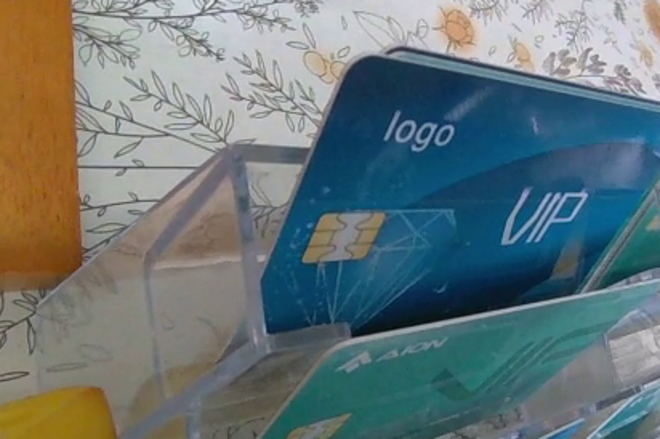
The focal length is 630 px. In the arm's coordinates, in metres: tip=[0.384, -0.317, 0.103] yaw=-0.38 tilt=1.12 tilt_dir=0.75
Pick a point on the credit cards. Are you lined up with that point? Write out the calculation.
Credit cards: pixel (439, 207)
Spot straight below the gripper: (391, 417)
Gap right in the image ≈ -0.009 m (measured parallel to the ground, though from here the point appears right of the landing spot)
Gap up in the image ≈ 0.026 m
Image right, in the arm's axes = (cos(yaw), sin(yaw)) = (cos(-0.38), sin(-0.38)) = (0.929, -0.371)
Image up, in the arm's axes = (-sin(yaw), cos(yaw)) = (0.371, 0.929)
Move = gap right × image right + gap up × image up = -0.009 × (0.929, -0.371) + 0.026 × (0.371, 0.929) = (0.001, 0.027) m
Target = tip + move = (0.384, -0.317) + (0.001, 0.027) = (0.385, -0.290) m
Distance to move = √(0.001² + 0.027²) = 0.027 m
Lined up (within 0.02 m)? 0.027 ≥ 0.02, so no
